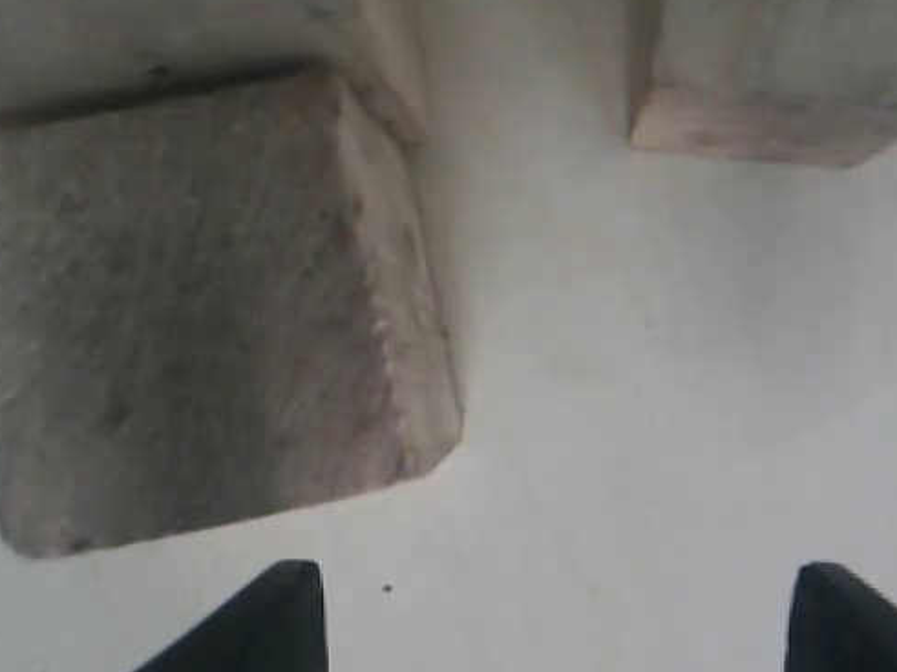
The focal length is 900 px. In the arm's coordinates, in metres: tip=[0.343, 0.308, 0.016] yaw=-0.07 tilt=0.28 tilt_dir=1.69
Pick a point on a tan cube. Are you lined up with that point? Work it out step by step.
Tan cube: at (194, 340)
Going straight down, the gripper lands at: (558, 546)
Offset right in the image ≈ -0.038 m
Offset up in the image ≈ 0.036 m
Image right, in the arm's axes = (cos(yaw), sin(yaw)) = (cos(-0.07), sin(-0.07)) = (0.998, -0.070)
Image up, in the arm's axes = (-sin(yaw), cos(yaw)) = (0.070, 0.998)
Move = offset right × image right + offset up × image up = -0.038 × (0.998, -0.070) + 0.036 × (0.070, 0.998) = (-0.035, 0.039) m
Goal = tip + move = (0.343, 0.308) + (-0.035, 0.039) = (0.308, 0.347) m
Length of the move = √((-0.035)² + 0.039²) = 0.052 m
Lined up (within 0.02 m)? 0.052 ≥ 0.02, so no
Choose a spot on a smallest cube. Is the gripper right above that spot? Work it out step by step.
Smallest cube: at (793, 57)
Going straight down, the gripper lands at: (558, 546)
Offset right in the image ≈ 0.029 m
Offset up in the image ≈ 0.073 m
Image right, in the arm's axes = (cos(yaw), sin(yaw)) = (cos(-0.07), sin(-0.07)) = (0.998, -0.070)
Image up, in the arm's axes = (-sin(yaw), cos(yaw)) = (0.070, 0.998)
Move = offset right × image right + offset up × image up = 0.029 × (0.998, -0.070) + 0.073 × (0.070, 0.998) = (0.034, 0.071) m
Goal = tip + move = (0.343, 0.308) + (0.034, 0.071) = (0.377, 0.379) m
Length of the move = √(0.034² + 0.071²) = 0.079 m
Lined up (within 0.02 m)? 0.079 ≥ 0.02, so no
